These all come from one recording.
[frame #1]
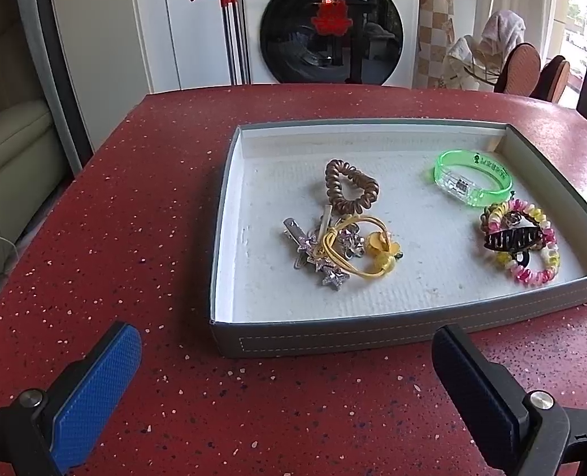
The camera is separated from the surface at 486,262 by 219 mm.
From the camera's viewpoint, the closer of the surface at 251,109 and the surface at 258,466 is the surface at 258,466.
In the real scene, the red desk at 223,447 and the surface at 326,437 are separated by 50 mm, point to point.
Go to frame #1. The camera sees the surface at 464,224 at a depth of 247 mm.
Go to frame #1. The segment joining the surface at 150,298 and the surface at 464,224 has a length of 234 mm.
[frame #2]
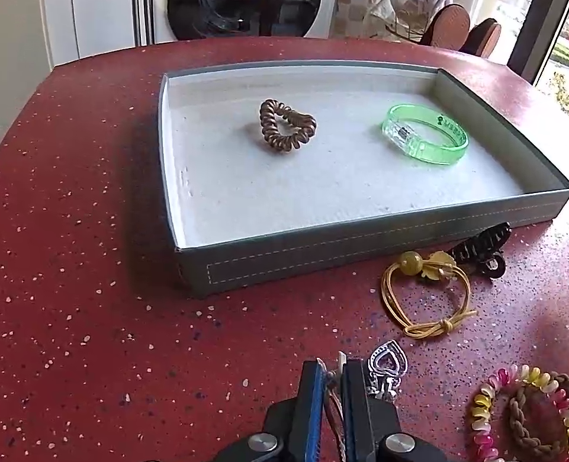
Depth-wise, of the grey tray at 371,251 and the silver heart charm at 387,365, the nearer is the silver heart charm.
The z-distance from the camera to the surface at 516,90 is 461 mm.
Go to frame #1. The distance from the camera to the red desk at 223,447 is 146 mm.
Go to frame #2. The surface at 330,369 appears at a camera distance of 157 mm.
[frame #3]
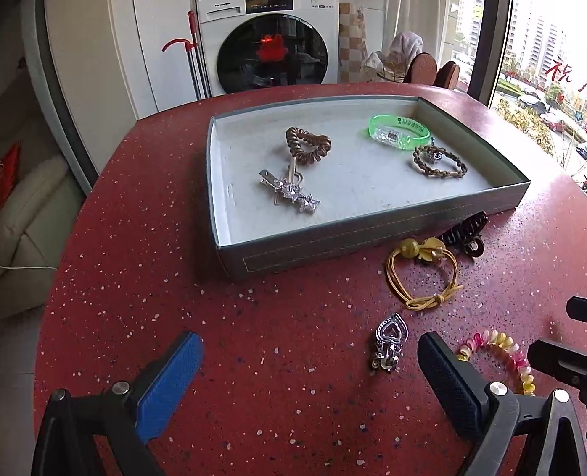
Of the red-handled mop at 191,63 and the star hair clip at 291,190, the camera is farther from the red-handled mop.
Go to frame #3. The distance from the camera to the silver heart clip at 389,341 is 125 mm.
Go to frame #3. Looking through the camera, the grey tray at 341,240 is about 157 mm away.
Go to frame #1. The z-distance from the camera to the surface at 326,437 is 149 mm.
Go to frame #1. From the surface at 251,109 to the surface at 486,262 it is 328 mm.
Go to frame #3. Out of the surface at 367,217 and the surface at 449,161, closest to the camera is the surface at 367,217.
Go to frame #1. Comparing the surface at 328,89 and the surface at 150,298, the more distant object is the surface at 328,89.
